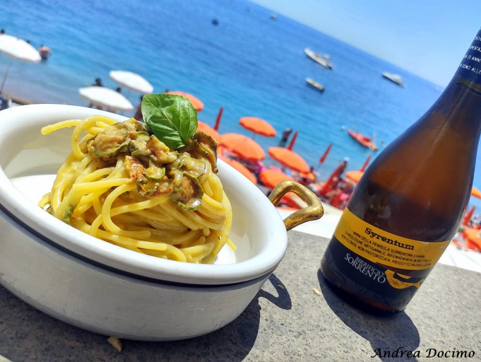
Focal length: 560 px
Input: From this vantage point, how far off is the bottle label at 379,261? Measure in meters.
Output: 0.376
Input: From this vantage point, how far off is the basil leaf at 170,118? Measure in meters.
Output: 0.324
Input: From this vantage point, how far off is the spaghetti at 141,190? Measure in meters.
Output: 0.306
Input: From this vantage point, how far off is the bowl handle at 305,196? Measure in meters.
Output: 0.369
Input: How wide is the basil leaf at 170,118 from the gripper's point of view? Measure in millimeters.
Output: 28
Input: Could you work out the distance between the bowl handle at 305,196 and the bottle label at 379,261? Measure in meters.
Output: 0.067
